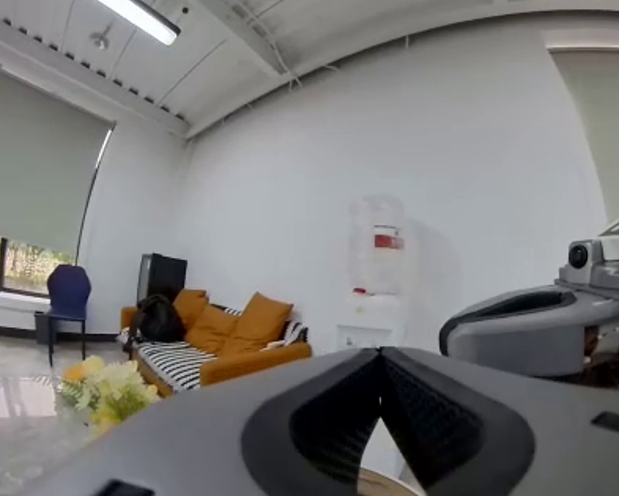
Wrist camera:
In camera coordinates, the spot at [468, 33] has a depth of 108.3 cm.
Along the camera's viewing axis, the spot at [433, 16] is 111.2 cm out.
In camera coordinates, the spot at [200, 259] has a depth of 257.4 cm.
Ranking the spot at [156, 246] and the spot at [405, 303] by depth, the farther comes out as the spot at [156, 246].
